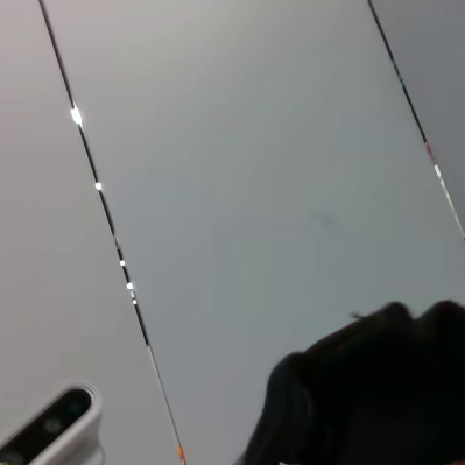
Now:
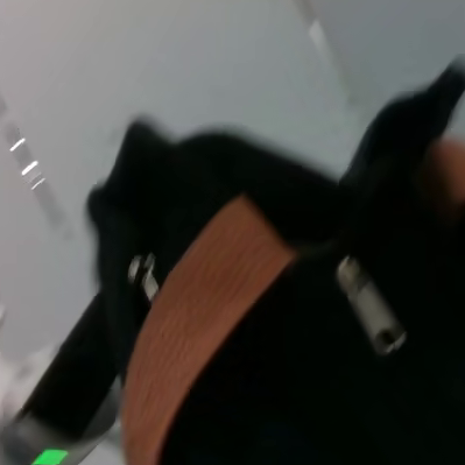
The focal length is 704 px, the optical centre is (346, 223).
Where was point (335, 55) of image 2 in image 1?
[452, 199]
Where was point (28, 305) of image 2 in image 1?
[112, 445]
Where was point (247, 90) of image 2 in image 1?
[359, 229]
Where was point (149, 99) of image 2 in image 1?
[261, 234]
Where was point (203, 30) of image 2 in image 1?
[320, 169]
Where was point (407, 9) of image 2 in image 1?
out of view
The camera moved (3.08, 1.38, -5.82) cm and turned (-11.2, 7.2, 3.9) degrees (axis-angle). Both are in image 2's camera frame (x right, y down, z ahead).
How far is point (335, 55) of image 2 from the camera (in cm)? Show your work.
Match in image 1: (452, 199)
Lens distortion: small
Without the rotation = (452, 199) rotated by (11.2, -7.2, -3.9) degrees = (358, 55)
Shift in x = 358 - 335 = 23 px
Pixels from centre = 358 - 346 = 12 px
Depth = (focal length * move right - pixels from centre * move ahead) / shift = (704 * 3.08 - 12 * (-5.82)) / 23 = (2168.32 - (-69.84)) / 23 = 2238.16 / 23 = 97.3 cm
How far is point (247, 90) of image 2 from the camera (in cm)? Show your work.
Match in image 1: (359, 229)
Lens distortion: small
Without the rotation = (359, 229) rotated by (11.2, -7.2, -3.9) degrees = (265, 92)
Shift in x = 265 - 247 = 18 px
Pixels from centre = 265 - 346 = -81 px
Depth = (focal length * move right - pixels from centre * move ahead) / shift = (704 * 3.08 - (-81) * (-5.82)) / 18 = (2168.32 - 471.42) / 18 = 1696.9 / 18 = 94.3 cm
